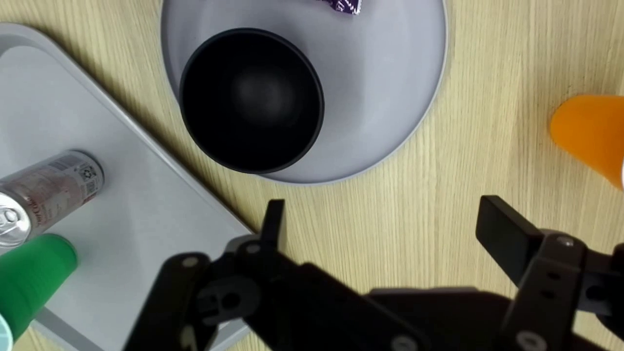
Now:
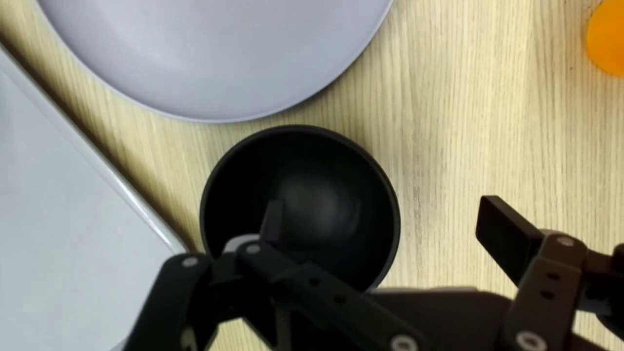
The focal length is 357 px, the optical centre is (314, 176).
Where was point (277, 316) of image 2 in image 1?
on the gripper
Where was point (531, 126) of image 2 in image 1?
[512, 179]
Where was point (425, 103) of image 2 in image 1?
[444, 166]
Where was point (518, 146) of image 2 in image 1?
[503, 191]
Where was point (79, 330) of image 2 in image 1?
hidden
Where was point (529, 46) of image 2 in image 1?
[513, 130]
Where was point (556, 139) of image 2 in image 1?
[528, 187]
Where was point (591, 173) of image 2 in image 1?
[548, 206]
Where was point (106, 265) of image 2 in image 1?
hidden
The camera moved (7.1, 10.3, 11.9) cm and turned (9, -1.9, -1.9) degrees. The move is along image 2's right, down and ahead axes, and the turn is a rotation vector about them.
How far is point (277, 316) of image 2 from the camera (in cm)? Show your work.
In image 1: it moves with the camera, so can't triangulate
Estimated depth ≈ 9.9 cm
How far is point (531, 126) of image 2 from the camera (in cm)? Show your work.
In image 1: (512, 179)
Lens distortion: small
Without the rotation = (512, 179) rotated by (-9, 1.9, 1.9) degrees = (530, 243)
Shift in y = 243 − 126 = 117 px
Pixels from centre = 243 − 176 = 67 px
Depth = (focal length × move down − pixels from centre × move ahead) ÷ shift = (357 × 10.3 − 67 × 11.9) ÷ 117 = (3677.1 − 797.3) ÷ 117 = 2879.8 ÷ 117 = 24.6 cm
